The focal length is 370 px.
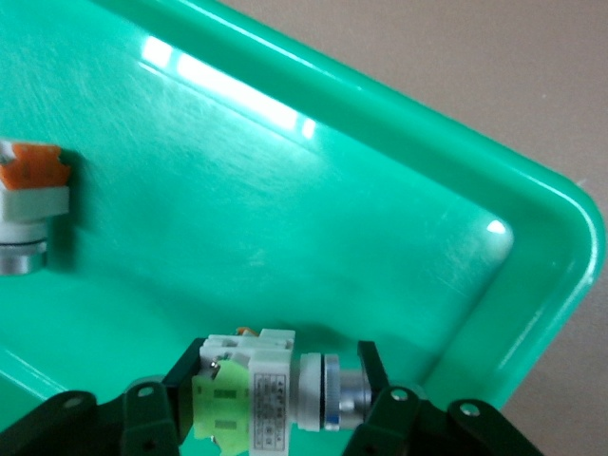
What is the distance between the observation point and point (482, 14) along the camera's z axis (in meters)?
0.147

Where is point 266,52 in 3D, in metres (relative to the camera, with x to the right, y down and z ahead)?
(-0.016, -0.069, 0.141)

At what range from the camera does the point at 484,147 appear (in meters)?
0.133

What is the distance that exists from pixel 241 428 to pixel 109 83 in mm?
164

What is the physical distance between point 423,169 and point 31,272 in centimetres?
19.0

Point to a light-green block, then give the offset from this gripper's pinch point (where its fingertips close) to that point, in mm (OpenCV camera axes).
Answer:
[224, 408], offset (-17, -3, -41)

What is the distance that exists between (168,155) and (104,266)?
0.070 metres

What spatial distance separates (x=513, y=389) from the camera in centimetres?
14.5

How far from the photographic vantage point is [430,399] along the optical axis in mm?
168

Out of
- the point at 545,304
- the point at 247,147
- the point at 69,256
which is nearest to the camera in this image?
the point at 545,304

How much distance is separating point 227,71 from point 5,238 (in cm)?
12.5

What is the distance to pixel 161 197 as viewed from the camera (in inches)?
7.12

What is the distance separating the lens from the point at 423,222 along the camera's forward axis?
6.45 inches

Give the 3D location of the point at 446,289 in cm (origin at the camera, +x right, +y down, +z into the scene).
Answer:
(6.4, 2.6, 16.7)

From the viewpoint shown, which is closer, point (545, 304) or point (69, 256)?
point (545, 304)

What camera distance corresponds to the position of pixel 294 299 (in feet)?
0.586

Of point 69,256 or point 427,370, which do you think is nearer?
point 427,370

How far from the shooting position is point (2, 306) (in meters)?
0.207
